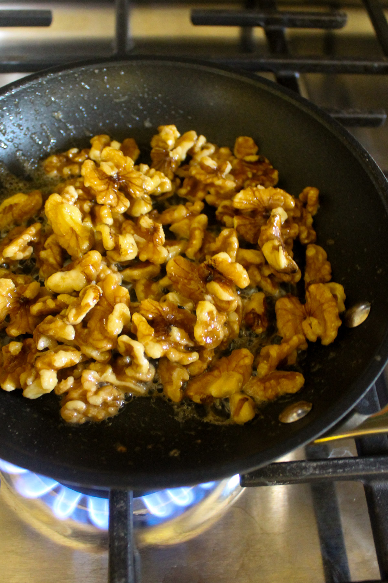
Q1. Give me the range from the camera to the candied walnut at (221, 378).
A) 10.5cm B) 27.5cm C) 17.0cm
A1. B

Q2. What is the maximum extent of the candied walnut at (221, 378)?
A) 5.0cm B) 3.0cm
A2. B

